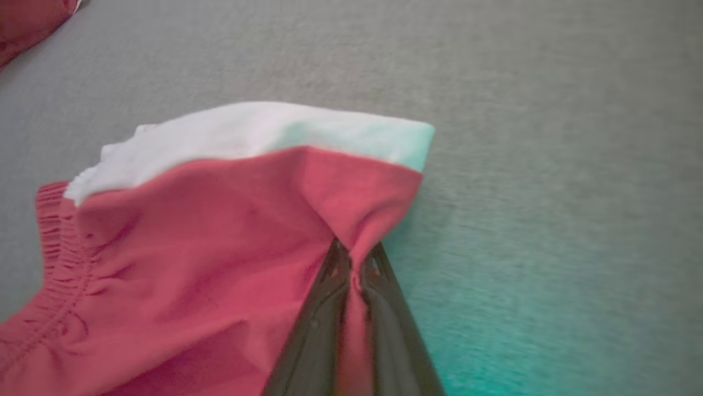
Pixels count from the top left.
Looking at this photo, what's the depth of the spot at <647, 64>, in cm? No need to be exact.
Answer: 11 cm
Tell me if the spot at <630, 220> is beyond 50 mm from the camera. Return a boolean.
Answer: true
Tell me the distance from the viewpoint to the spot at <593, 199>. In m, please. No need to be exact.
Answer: 0.10 m
